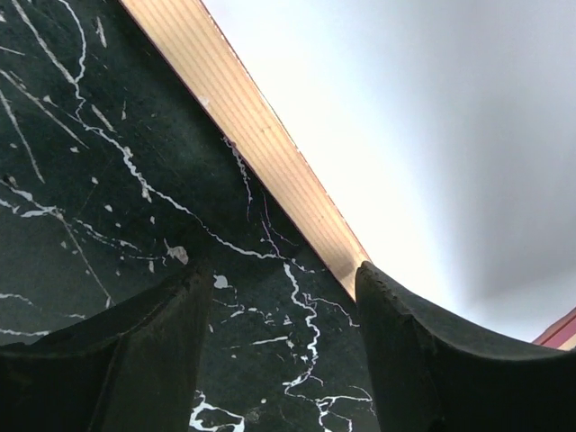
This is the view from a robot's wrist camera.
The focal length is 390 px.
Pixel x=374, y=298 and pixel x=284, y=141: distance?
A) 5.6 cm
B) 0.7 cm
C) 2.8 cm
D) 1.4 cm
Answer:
A) 5.6 cm
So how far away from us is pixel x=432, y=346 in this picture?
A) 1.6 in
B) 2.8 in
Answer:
B) 2.8 in
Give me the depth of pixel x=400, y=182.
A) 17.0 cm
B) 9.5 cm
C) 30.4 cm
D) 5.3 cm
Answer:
A) 17.0 cm
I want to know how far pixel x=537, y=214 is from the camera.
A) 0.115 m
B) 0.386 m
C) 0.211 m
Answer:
C) 0.211 m
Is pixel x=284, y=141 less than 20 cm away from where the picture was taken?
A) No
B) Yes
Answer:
B) Yes
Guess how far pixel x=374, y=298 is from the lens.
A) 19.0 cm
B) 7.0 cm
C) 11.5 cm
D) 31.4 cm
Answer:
C) 11.5 cm
